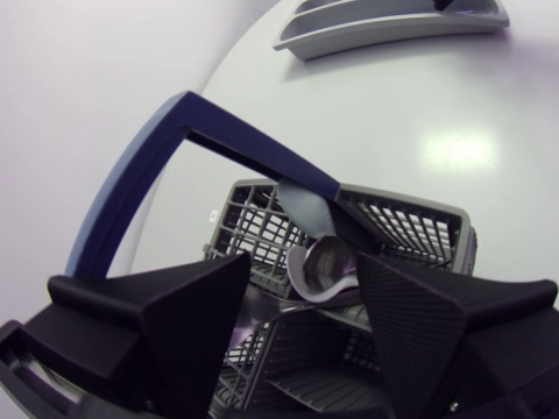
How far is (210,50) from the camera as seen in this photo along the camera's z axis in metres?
0.64

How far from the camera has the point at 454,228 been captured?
3.88 inches

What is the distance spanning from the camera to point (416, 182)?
0.22 m

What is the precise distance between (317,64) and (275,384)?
0.42m

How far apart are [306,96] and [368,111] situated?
11.4 cm

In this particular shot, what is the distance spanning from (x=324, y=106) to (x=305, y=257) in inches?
10.55

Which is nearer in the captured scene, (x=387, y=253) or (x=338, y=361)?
(x=338, y=361)

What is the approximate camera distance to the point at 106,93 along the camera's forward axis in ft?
1.52

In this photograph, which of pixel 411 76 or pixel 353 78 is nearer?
pixel 411 76

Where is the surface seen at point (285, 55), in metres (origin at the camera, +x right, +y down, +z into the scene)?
(0.007, -0.295, 0.445)

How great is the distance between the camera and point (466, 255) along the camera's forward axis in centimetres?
8.7

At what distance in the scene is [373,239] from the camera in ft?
0.61

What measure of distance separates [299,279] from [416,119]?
0.22 meters

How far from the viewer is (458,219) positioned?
0.09m

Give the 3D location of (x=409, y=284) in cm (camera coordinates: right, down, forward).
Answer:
(3.3, 2.0, 6.0)

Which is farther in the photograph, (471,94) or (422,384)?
(471,94)

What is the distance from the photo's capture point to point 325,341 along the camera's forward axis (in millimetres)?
169

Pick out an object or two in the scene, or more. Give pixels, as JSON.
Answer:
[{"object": "spoon", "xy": [325, 267]}]
